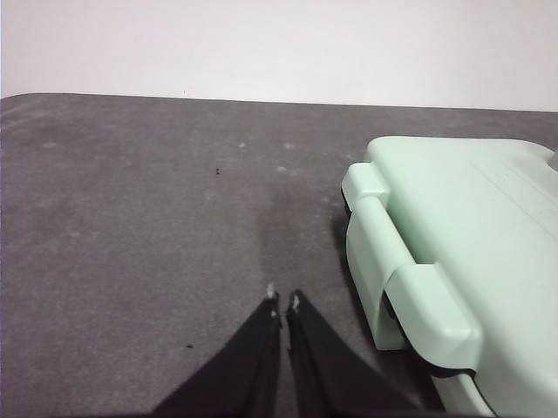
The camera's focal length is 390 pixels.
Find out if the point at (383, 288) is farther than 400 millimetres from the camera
No
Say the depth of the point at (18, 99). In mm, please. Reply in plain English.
Measured from the camera, the point at (18, 99) is 617 millimetres away.
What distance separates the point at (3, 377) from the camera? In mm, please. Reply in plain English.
The estimated depth of the point at (3, 377) from the camera is 226 millimetres.
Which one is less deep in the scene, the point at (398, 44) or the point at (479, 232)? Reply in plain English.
Of the point at (398, 44) and the point at (479, 232), the shallower in depth is the point at (479, 232).
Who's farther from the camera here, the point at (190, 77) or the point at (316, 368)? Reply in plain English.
Comparing how far the point at (190, 77) and the point at (316, 368) are from the camera, the farther is the point at (190, 77).
